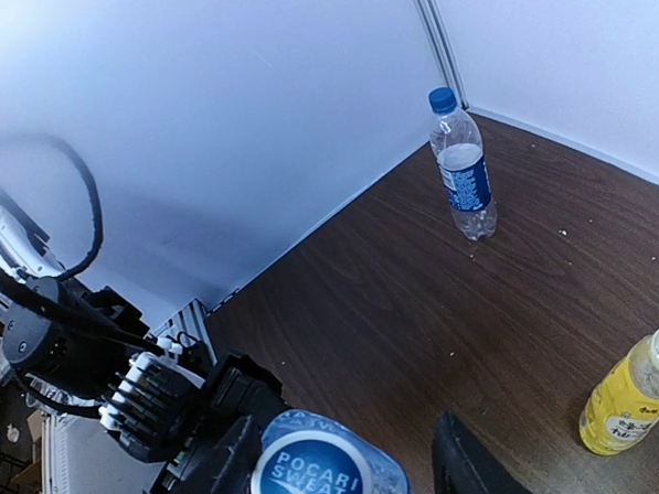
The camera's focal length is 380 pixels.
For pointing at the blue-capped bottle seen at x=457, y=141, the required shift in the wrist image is up.
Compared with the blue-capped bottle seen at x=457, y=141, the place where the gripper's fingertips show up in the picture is lower.
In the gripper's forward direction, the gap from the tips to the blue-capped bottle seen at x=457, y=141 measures 361 mm.
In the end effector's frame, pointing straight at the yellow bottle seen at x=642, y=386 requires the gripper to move down.
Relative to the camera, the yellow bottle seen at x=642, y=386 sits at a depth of 172 mm.
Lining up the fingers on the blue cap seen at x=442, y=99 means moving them 109 mm right and 70 mm up.
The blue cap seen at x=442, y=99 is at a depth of 384 mm.
